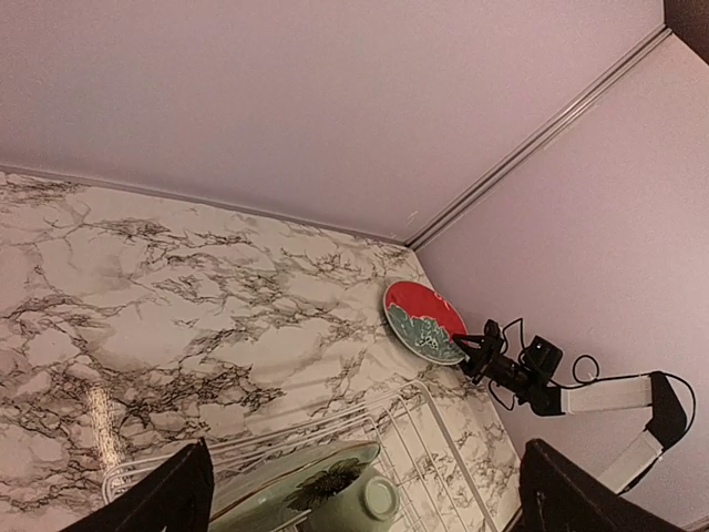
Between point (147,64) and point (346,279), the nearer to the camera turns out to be point (147,64).
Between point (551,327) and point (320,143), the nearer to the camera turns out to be point (320,143).
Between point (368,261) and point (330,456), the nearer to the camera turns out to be point (330,456).
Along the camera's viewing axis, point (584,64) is 65 cm out.
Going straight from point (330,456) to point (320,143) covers 48 cm.
